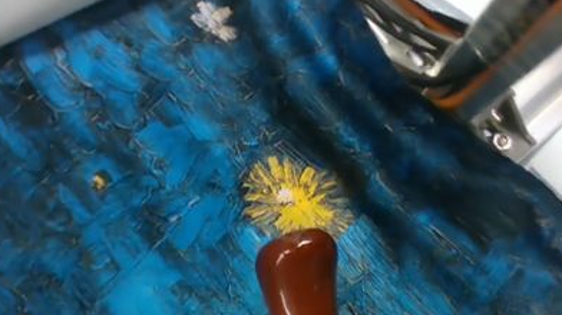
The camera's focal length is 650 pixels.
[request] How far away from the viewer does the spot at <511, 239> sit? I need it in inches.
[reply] 13.7 inches
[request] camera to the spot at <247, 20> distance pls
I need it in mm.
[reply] 373 millimetres
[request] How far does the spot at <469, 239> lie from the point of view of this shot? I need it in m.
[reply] 0.348 metres
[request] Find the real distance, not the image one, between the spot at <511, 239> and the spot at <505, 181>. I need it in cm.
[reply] 3.2 centimetres
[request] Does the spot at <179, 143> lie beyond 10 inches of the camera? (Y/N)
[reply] Y
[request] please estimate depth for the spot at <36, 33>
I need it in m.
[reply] 0.377 metres
